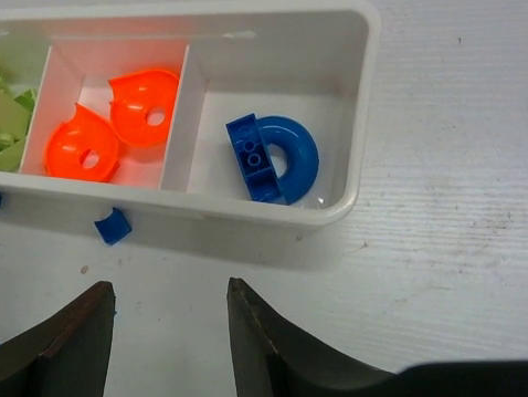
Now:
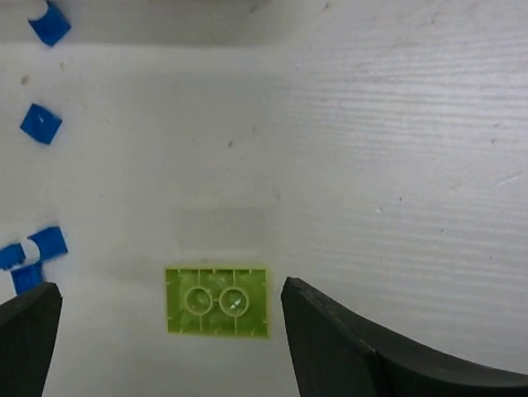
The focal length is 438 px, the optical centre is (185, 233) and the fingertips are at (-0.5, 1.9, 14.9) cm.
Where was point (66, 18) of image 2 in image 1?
[128, 222]
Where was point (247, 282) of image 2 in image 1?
out of view
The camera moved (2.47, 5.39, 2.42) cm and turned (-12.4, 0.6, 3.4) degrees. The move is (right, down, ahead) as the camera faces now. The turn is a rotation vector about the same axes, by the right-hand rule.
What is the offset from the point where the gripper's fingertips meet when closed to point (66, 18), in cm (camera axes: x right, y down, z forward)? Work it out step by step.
Match in image 1: (128, 222)
Lens distortion: small
Corrected for the turn = (128, 222) rotated by (12.4, -0.6, -3.4) degrees = (118, 129)
Disparity in y = 129 - 18 = 111 px
Pixels from centre = 129 - 233 = -104 px
Depth = (focal length * move down - pixels from centre * move ahead) / disparity = (438 * 5.39 - (-104) * 2.42) / 111 = (2360.82 - (-251.68)) / 111 = 2612.5 / 111 = 23.5 cm
Right of the camera = (x - centre x) * depth / focal length = (66 - 185) * 23.5 / 438 = -6.4 cm
Down from the camera = (y - centre y) * depth / focal length = (18 - 233) * 23.5 / 438 = -11.5 cm
From the fingertips = (right, down, depth) - fingertips = (-6.4, -11.5, 23.5) - (-0.5, 1.9, 14.9) = (-5.9, -13.4, 8.6) cm
Between the fingers? no
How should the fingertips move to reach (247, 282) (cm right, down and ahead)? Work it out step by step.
Match in image 1: out of view, so can't triangulate
Estimated depth ≈ 19.0 cm
Right of the camera = (x - centre x) * depth / focal length = (247 - 185) * 19.0 / 438 = 2.7 cm
Down from the camera = (y - centre y) * depth / focal length = (282 - 233) * 19.0 / 438 = 2.1 cm
From the fingertips = (right, down, depth) - fingertips = (2.7, 2.1, 19.0) - (-0.5, 1.9, 14.9) = (3.2, 0.2, 4.1) cm
Between the fingers? no
